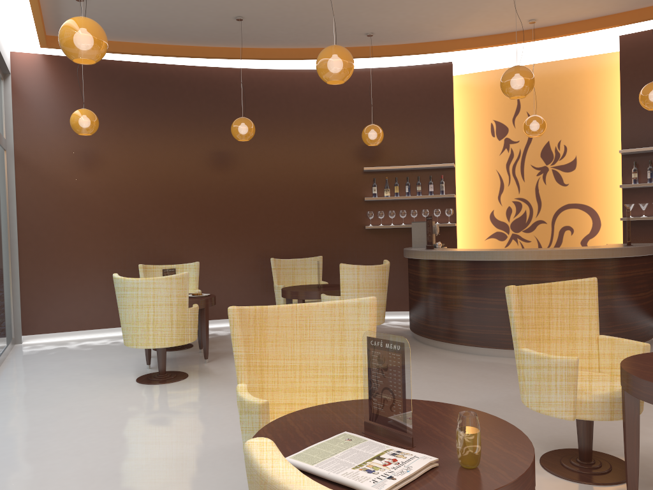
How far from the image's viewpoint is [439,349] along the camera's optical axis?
6.29 meters

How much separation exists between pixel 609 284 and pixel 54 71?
23.8 feet

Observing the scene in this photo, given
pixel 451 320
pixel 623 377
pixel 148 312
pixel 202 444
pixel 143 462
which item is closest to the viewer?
pixel 623 377

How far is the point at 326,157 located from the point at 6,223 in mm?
4410

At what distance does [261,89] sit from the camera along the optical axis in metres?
8.43

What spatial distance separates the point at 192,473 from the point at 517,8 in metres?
6.39

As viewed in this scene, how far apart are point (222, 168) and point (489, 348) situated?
4605 millimetres

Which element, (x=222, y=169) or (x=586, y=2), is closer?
(x=586, y=2)

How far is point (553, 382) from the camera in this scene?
2893 millimetres

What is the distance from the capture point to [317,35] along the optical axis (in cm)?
765

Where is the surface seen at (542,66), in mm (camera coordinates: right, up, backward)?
(3260, 2692, -8542)

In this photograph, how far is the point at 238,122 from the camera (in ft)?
22.4

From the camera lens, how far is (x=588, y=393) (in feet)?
9.58

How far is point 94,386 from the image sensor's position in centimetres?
515

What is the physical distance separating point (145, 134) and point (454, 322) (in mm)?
4974

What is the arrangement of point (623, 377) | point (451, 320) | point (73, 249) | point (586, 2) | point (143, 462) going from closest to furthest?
point (623, 377) → point (143, 462) → point (451, 320) → point (586, 2) → point (73, 249)

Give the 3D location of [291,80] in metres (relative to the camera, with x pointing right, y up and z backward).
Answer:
(-0.52, 2.48, -8.51)

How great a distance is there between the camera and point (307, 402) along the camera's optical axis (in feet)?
9.17

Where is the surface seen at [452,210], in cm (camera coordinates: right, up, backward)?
(184, 51, -827)

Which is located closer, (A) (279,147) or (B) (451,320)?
(B) (451,320)

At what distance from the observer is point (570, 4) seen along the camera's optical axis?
6.82m

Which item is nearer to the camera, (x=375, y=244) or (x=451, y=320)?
(x=451, y=320)

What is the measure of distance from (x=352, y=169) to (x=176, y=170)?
260 cm
